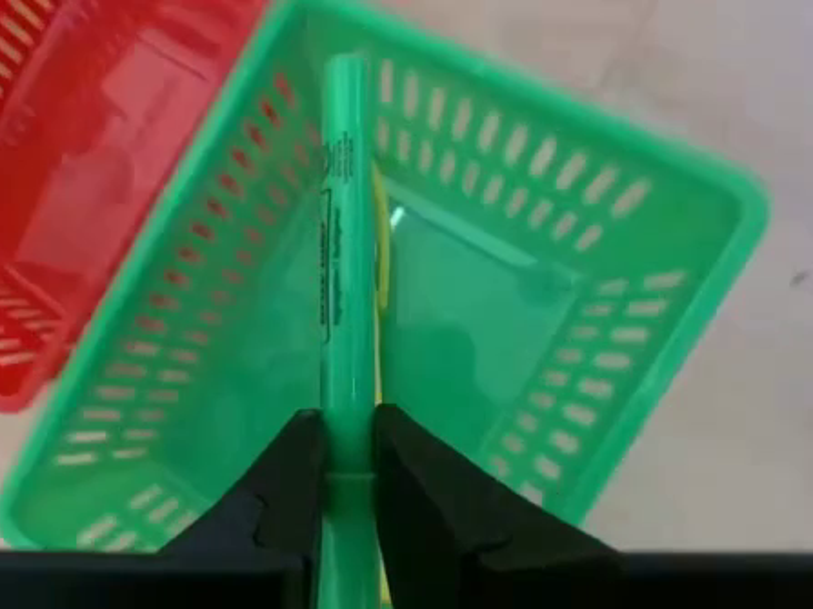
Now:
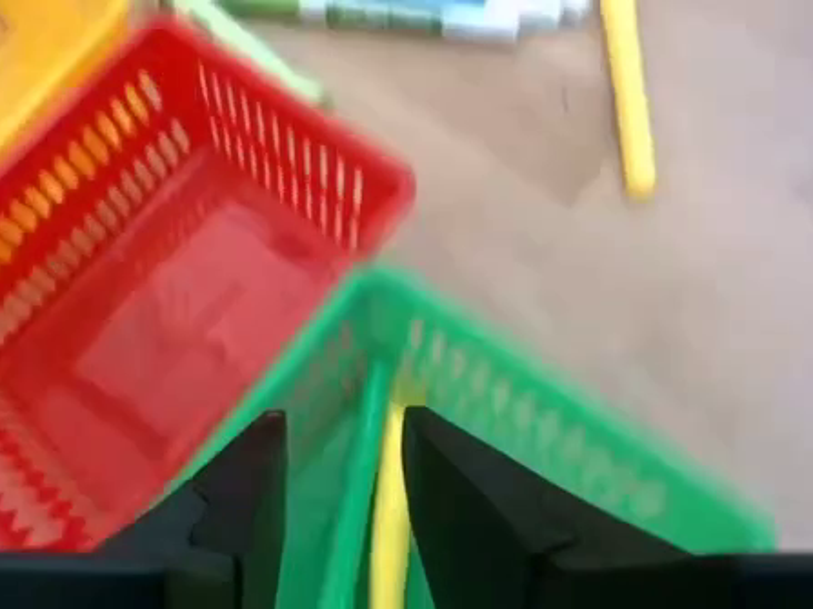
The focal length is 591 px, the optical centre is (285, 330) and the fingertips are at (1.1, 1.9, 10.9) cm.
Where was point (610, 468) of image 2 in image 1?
[586, 167]
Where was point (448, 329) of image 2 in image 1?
[396, 52]
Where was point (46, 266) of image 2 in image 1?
out of view
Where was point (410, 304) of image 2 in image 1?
[356, 24]
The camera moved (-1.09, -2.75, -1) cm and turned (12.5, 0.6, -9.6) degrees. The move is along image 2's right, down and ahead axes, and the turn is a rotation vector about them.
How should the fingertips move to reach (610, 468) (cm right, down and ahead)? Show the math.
In image 1: (586, 167)
Lens distortion: small
Corrected for the turn = (586, 167) rotated by (-12.5, -0.6, 9.6) degrees = (582, 349)
Parallax in y = 349 − 468 = -119 px
Pixels from centre = 349 − 330 = 19 px
Depth = (focal length × move down − pixels from centre × move ahead) / parallax = (591 × (-2.75) − 19 × (-1)) / (-119) = (-1625.25 − (-19)) / (-119) = -1606.25 / (-119) = 13.5 cm
Right of the camera = (x − centre x) × depth / focal length = (610 − 285) × 13.5 / 591 = 7.4 cm
Down from the camera = (y − centre y) × depth / focal length = (468 − 330) × 13.5 / 591 = 3.2 cm
From the fingertips = (right, down, depth) − fingertips = (7.4, 3.2, 13.5) − (1.1, 1.9, 10.9) = (6.3, 1.3, 2.6) cm
Would closing now pinch that exact spot? no
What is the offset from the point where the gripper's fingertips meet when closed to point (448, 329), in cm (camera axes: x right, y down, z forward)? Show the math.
In image 1: (396, 52)
Lens distortion: small
Corrected for the turn = (396, 52) rotated by (-12.5, -0.6, 9.6) degrees = (413, 216)
Parallax in y = 216 − 329 = -113 px
Pixels from centre = 216 − 330 = -114 px
Depth = (focal length × move down − pixels from centre × move ahead) / parallax = (591 × (-2.75) − (-114) × (-1)) / (-113) = (-1625.25 − 114) / (-113) = -1739.25 / (-113) = 15.4 cm
Right of the camera = (x − centre x) × depth / focal length = (448 − 285) × 15.4 / 591 = 4.2 cm
Down from the camera = (y − centre y) × depth / focal length = (329 − 330) × 15.4 / 591 = 0.0 cm
From the fingertips = (right, down, depth) − fingertips = (4.2, 0.0, 15.4) − (1.1, 1.9, 10.9) = (3.1, -1.9, 4.5) cm
Would closing now pinch that exact spot? no
